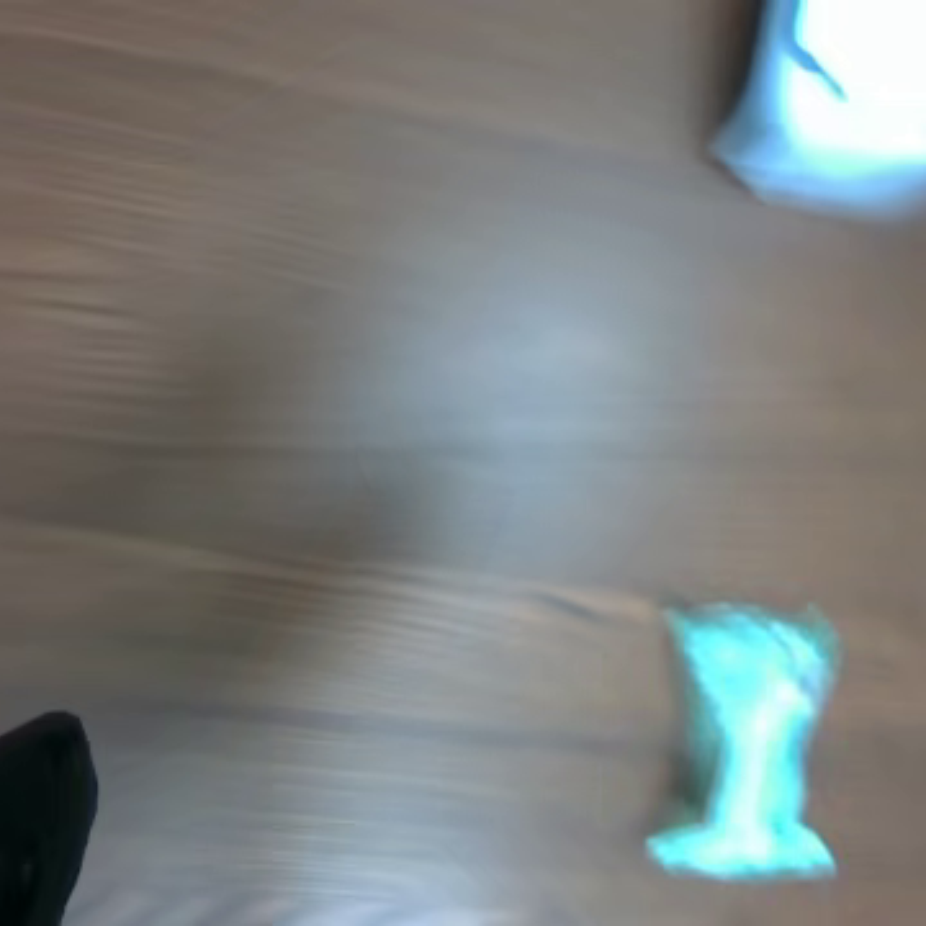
(1) Measured only along the gripper's pointing direction, how far away from the fingertips is the teal packet located at (757, 654)?
Options: 58.4 inches | 10.7 inches | 18.9 inches | 33.2 inches
Solution: 10.7 inches
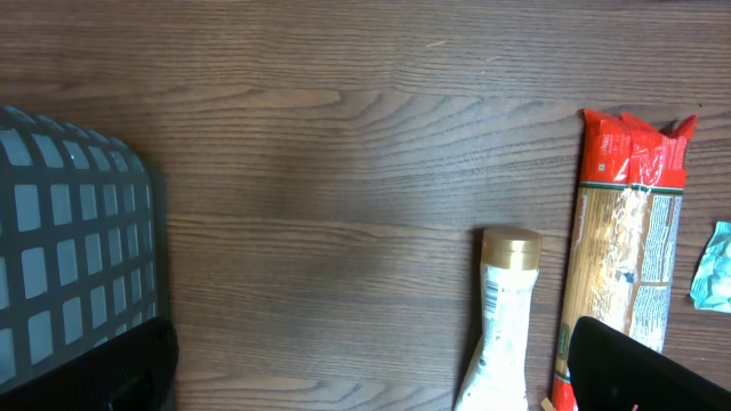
(2) Measured only along the gripper's pointing direction, how far away from the fingertips is the teal packet located at (712, 281)?
Options: 16.1 inches | 4.3 inches | 31.3 inches | 8.3 inches
Solution: 8.3 inches
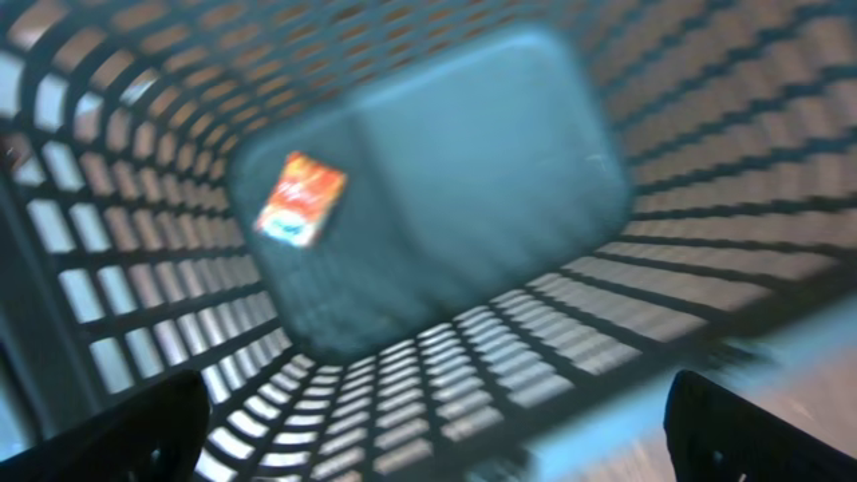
(3) Measured only along the gripper's pointing direction, how far away from the fingertips is the basket located at (593, 218)?
Options: 12.7 inches | 6.7 inches
Solution: 12.7 inches
